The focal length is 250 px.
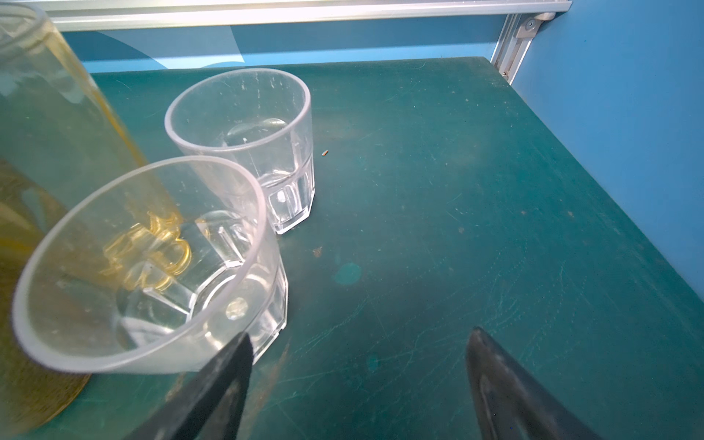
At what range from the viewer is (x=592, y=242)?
19.2 cm

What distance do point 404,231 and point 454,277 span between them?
48mm

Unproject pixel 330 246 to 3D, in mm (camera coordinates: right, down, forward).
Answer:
(-18, 32, 192)

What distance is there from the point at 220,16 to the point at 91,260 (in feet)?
1.00

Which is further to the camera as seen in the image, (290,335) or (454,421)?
(290,335)

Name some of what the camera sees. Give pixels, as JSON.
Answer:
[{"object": "clear glass", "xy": [152, 266]}]

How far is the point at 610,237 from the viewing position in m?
0.20

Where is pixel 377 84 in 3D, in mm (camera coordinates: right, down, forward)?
(32, -149, 337)

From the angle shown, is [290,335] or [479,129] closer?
[290,335]

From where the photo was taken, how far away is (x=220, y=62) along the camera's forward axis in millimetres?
375

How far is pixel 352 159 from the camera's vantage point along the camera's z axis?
0.25m

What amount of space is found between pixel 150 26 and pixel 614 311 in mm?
517

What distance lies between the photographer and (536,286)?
0.17m

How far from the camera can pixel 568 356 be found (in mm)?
147

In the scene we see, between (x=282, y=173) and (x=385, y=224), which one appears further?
(x=385, y=224)

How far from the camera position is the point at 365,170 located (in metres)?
0.24

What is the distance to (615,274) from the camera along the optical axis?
17.7 centimetres

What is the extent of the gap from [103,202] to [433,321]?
0.18m
